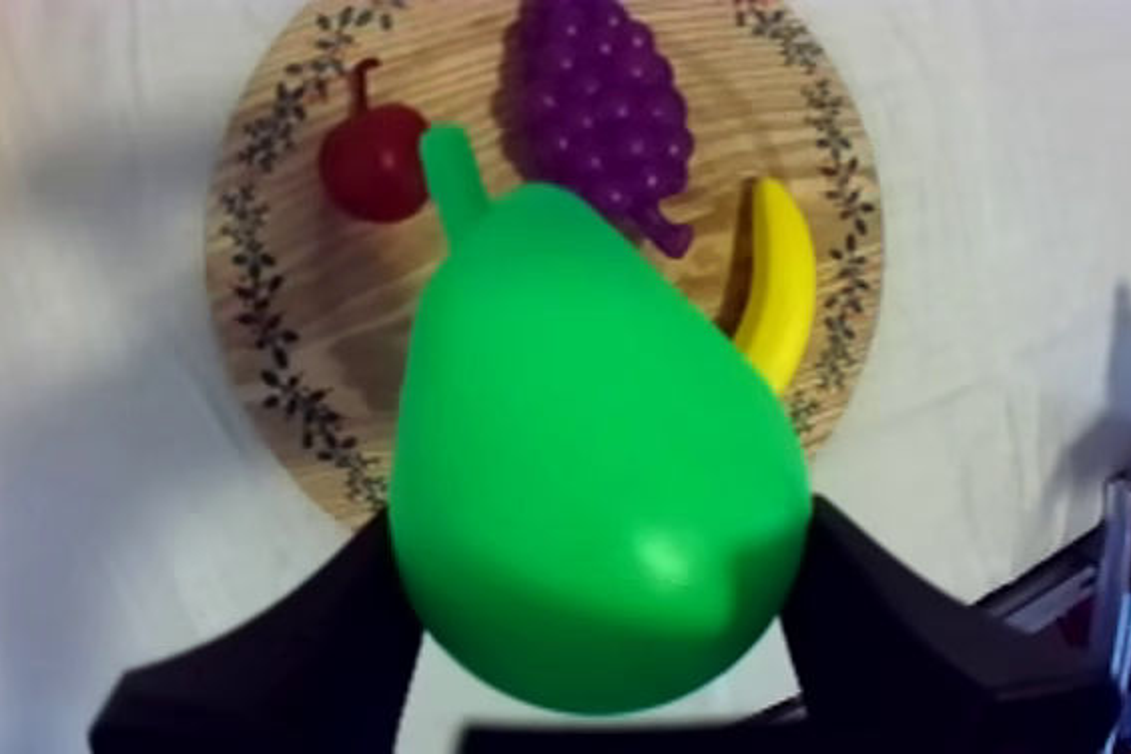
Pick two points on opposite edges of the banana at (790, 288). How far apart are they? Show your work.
True size ≈ 3.0 cm
Edges: (753, 284), (815, 291)
Apparent size = √((815 - 753)² + (291 - 284)²) = 62 px
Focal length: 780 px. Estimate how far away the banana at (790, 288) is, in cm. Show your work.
Depth = focal length · true size / apparent size = 780 · 3.0 / 62 = 37.7 cm
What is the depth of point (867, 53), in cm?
38.5
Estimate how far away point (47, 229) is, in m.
0.301
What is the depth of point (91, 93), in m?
0.293
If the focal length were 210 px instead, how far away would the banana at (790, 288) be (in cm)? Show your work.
Depth = focal length · true size / apparent size = 210 · 3.0 / 62 = 10.2 cm
